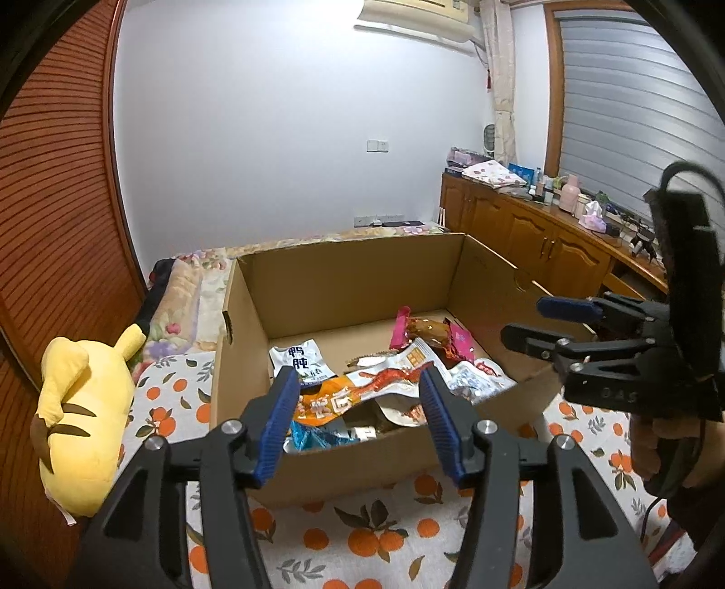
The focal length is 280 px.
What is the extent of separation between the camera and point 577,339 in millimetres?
204

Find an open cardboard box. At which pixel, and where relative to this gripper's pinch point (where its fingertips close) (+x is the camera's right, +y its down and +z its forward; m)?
(354, 281), offset (-0.008, -0.059, 0.222)

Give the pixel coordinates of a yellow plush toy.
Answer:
[77,431]

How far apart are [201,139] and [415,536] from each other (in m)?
2.11

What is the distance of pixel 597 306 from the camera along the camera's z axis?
160 millimetres

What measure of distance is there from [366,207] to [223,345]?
6.834 ft

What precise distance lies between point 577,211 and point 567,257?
0.35 meters

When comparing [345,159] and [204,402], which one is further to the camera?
[345,159]

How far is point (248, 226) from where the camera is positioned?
1.89 meters

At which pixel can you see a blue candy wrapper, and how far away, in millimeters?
[313, 437], 202 millimeters

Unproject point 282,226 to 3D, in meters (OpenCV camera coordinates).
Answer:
(-0.580, -0.561, 1.986)

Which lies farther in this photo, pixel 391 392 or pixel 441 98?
pixel 441 98

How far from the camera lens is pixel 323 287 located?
0.34 metres

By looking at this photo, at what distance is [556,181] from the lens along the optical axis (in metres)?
1.37

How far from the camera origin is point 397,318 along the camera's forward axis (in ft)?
1.22

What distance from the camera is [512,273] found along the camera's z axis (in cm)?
28.9

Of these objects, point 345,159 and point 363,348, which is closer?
point 363,348

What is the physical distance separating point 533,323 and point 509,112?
211.1 centimetres

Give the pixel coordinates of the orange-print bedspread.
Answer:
(363, 544)

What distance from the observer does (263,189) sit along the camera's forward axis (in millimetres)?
1779

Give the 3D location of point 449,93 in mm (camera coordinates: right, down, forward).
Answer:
(718, -1674, 1703)
